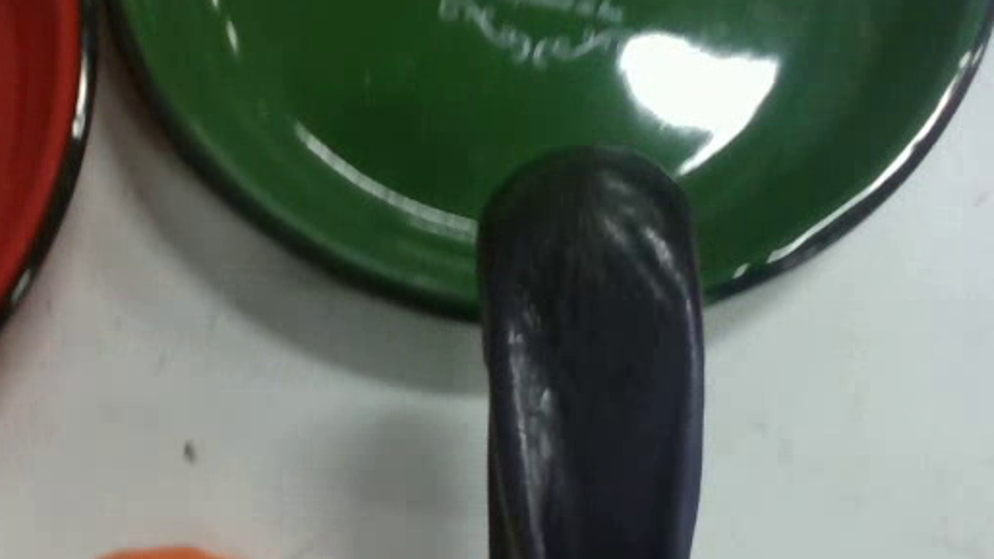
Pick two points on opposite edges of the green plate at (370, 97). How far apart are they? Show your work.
Actual size ≈ 18.1 cm
Edges: (173, 139), (936, 139)
Size in the image = 936 - 173 = 763 px
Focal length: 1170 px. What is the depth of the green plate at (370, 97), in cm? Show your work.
Depth = focal length · actual size / size in the image = 1170 · 18.1 / 763 = 27.8 cm
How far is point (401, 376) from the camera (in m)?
0.300
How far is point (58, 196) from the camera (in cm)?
28.1
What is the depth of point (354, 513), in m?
0.296
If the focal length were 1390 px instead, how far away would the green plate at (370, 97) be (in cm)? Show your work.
Depth = focal length · actual size / size in the image = 1390 · 18.1 / 763 = 33.0 cm
